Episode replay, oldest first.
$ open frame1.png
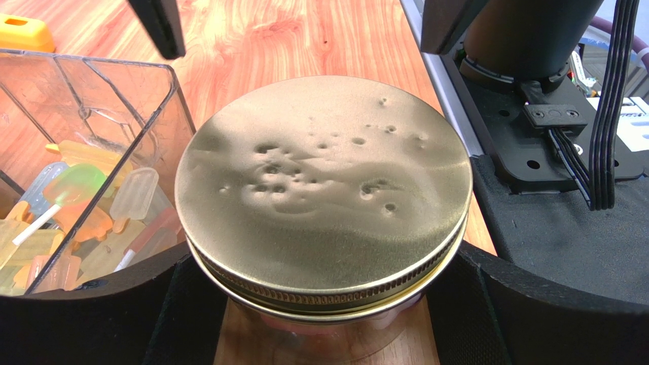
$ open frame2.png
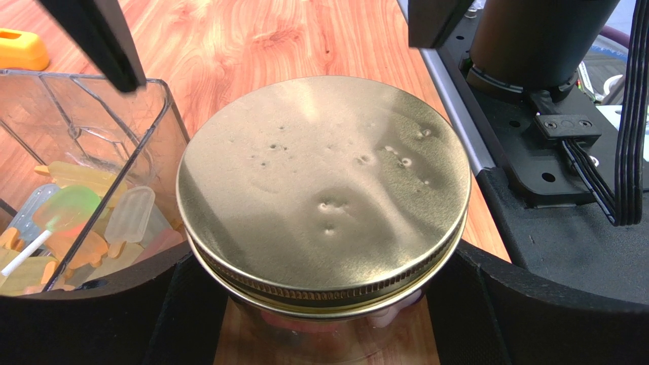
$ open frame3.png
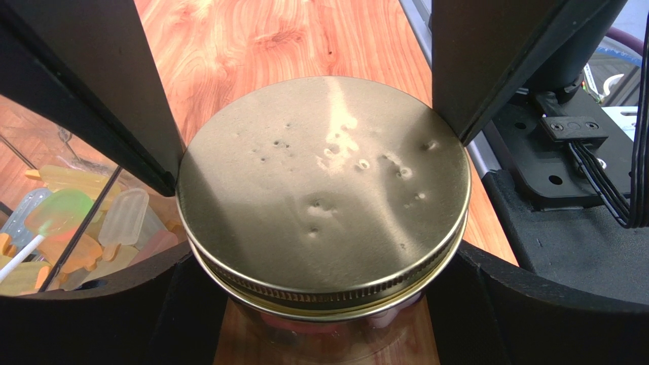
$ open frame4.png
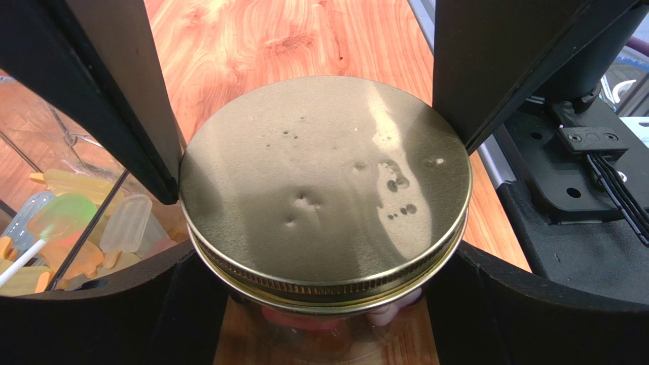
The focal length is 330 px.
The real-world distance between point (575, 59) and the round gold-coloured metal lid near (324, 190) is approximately 163 millimetres.
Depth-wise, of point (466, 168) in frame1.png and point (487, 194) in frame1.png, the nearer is point (466, 168) in frame1.png.
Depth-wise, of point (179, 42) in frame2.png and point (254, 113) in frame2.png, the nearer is point (254, 113) in frame2.png.
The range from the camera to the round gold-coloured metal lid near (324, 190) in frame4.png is 84 millimetres.
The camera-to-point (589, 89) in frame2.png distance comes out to 224 millimetres.
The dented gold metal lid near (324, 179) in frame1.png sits 86 millimetres from the camera.
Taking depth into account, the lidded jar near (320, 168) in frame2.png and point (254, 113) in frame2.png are 32 millimetres apart.
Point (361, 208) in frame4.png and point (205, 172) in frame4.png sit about 44 millimetres from each other.
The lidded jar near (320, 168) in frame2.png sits 89 millimetres from the camera.
